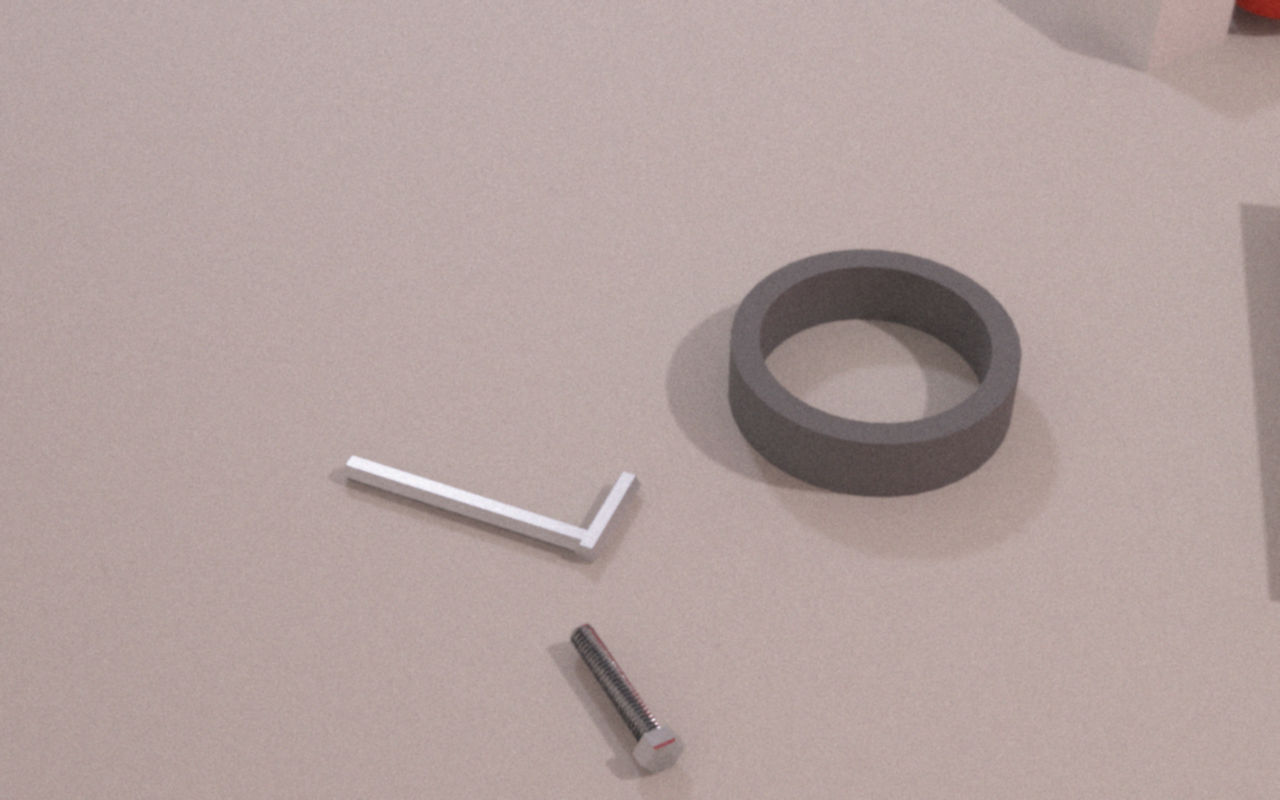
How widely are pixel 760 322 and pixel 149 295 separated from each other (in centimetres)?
21.7

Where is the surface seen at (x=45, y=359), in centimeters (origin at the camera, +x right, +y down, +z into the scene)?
(-20.2, -1.4, 69.6)

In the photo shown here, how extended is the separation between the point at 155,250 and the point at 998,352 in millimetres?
303

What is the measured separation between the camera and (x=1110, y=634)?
24.03 inches

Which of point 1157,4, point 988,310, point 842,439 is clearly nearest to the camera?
point 842,439

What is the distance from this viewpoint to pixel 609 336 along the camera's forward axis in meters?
0.706

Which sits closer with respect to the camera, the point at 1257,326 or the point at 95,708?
the point at 95,708

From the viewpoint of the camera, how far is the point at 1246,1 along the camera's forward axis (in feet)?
2.726

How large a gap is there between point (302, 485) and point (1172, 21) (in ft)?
1.299

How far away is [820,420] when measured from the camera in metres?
0.642

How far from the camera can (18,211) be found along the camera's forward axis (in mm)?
754

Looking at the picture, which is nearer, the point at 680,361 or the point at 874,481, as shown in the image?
the point at 874,481

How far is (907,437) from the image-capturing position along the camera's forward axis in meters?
0.636

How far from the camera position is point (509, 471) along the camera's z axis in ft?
2.160

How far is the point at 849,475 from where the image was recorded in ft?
2.118

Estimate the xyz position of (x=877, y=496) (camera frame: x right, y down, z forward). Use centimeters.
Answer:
(7.5, 3.1, 65.0)

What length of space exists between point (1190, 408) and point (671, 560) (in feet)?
0.611
